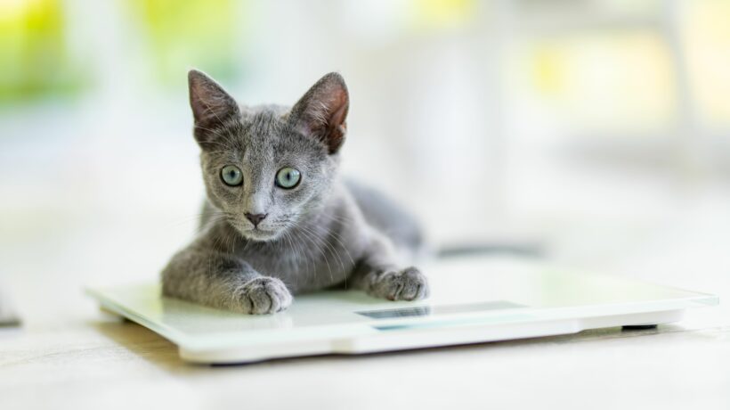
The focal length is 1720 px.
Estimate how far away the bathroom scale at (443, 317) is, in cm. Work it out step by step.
Edges: (164, 337), (717, 297)
True span ≈ 28.7 cm
Apparent span = √((717 − 164)² + (337 − 297)²) = 554 px
Depth = focal length × true span ÷ apparent span = 1720 × 28.7 ÷ 554 = 89.1 cm
